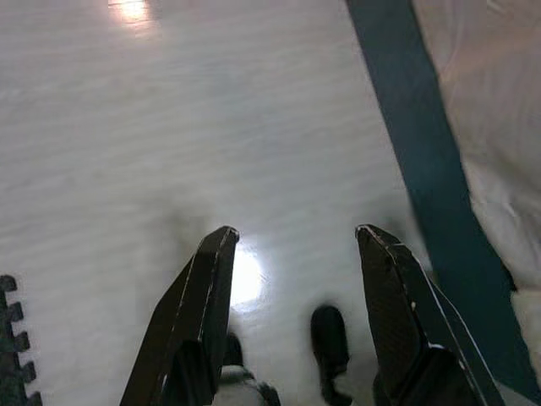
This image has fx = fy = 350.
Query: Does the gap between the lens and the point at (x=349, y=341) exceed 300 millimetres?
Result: Yes
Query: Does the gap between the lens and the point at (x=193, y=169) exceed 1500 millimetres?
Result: No
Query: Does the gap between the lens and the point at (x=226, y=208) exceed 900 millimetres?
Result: No
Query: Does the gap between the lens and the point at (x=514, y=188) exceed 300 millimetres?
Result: Yes
